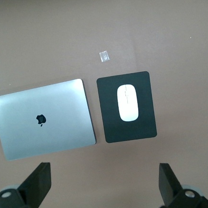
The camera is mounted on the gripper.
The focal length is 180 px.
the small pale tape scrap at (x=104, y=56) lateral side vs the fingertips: left
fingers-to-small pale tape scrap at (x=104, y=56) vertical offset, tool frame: up 15 cm
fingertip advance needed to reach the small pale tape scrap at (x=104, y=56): 41 cm
